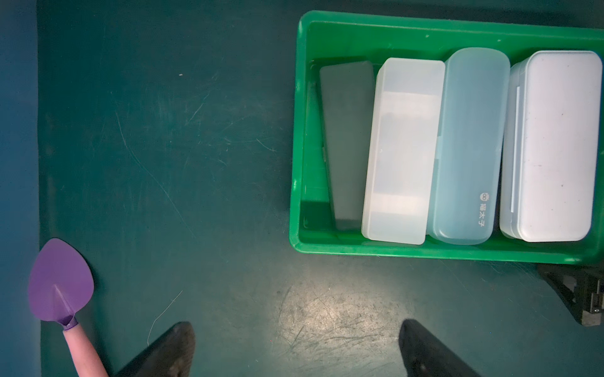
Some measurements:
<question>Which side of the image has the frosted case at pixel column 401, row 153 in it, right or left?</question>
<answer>Right.</answer>
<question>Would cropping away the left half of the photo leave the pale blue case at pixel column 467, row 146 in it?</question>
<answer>Yes.</answer>
